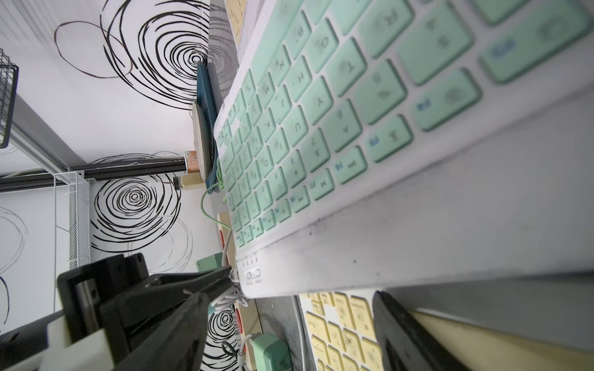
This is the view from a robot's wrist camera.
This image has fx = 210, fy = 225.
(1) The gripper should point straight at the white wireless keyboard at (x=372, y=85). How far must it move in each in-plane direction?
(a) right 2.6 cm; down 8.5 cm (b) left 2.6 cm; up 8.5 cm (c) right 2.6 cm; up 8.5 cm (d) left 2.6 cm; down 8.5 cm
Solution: (c)
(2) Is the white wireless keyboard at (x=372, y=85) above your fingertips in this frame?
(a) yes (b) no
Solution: (a)
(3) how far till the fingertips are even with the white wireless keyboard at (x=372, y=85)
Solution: 1.4 cm.
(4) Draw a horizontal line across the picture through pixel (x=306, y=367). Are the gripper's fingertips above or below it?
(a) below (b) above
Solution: (b)
